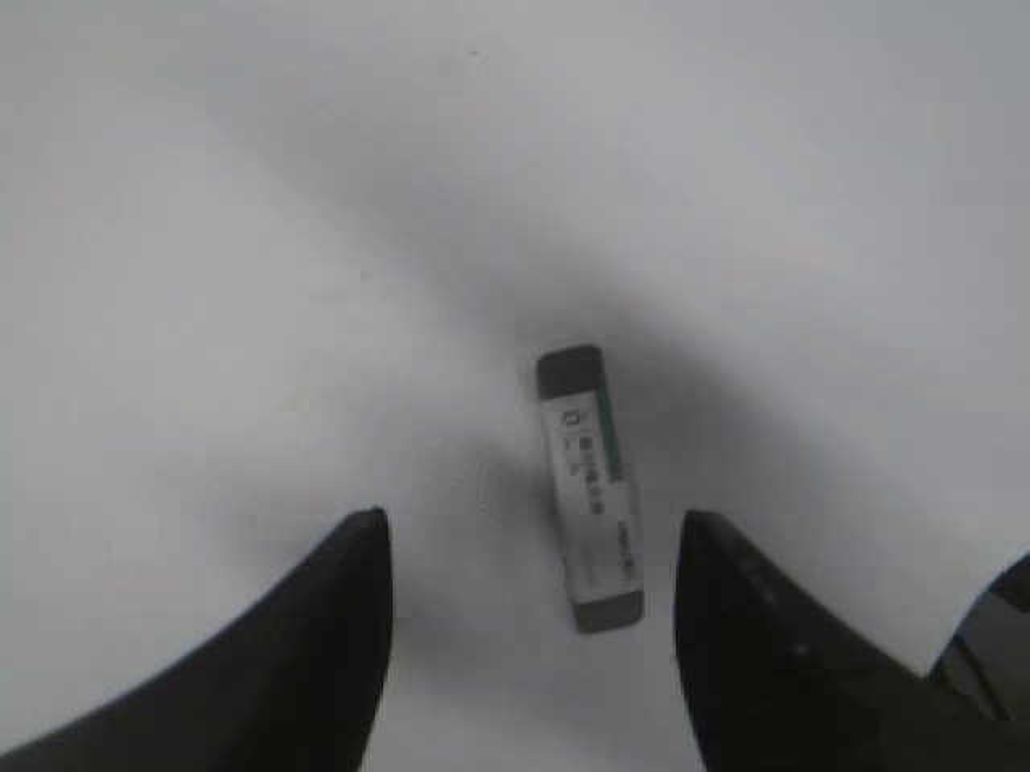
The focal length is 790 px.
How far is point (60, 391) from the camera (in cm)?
17.7
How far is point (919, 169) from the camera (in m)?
0.193
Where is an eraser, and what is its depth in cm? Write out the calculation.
Position in the image: (591, 491)
Edge pixels: (570, 348), (614, 629)
Span in pixels = √((614 - 570)² + (629 - 348)²) = 284 px
True span ≈ 6.4 cm
Distance = focal length × true span / span in pixels = 790 × 6.4 / 284 = 17.8 cm
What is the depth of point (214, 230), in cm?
18.1
